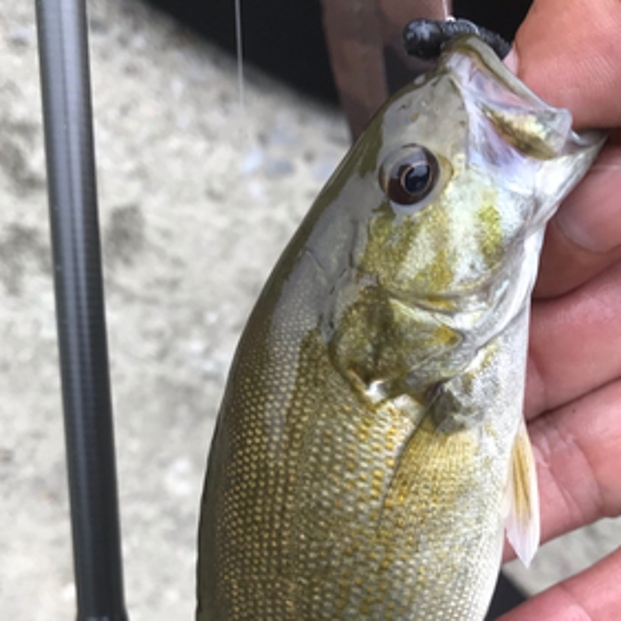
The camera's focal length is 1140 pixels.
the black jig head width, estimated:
6 mm
